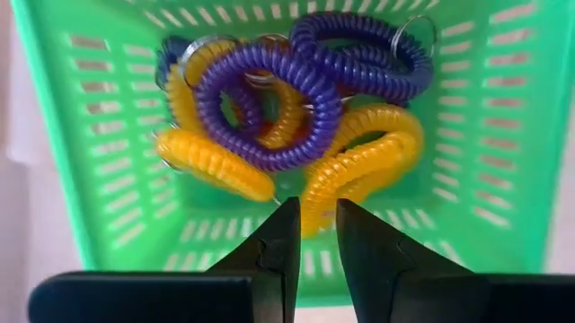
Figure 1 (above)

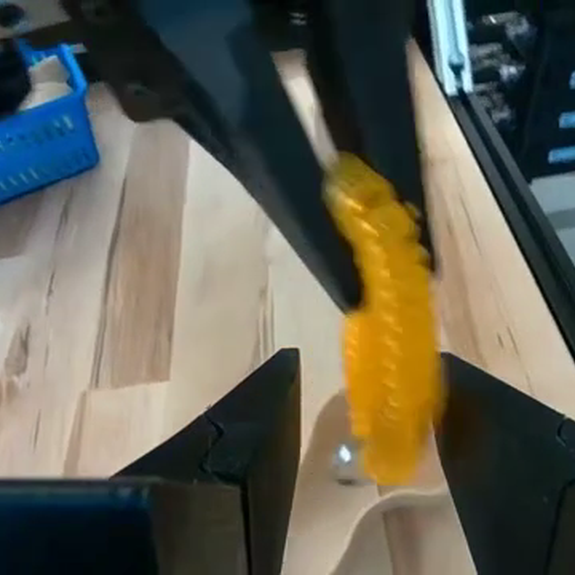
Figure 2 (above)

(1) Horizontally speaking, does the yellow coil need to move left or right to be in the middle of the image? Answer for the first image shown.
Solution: right
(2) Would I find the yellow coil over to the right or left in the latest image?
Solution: right
